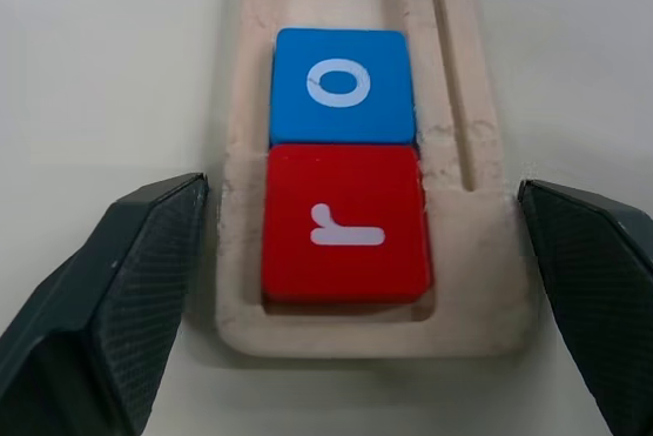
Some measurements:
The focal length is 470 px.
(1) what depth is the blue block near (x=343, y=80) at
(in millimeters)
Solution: 103 millimeters
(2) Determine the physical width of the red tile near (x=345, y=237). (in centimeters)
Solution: 3.1 centimeters
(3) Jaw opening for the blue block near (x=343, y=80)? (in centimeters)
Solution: 3.1 centimeters
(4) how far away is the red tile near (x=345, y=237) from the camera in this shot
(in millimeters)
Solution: 86 millimeters
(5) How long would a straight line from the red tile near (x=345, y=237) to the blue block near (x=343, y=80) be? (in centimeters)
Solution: 3.6 centimeters
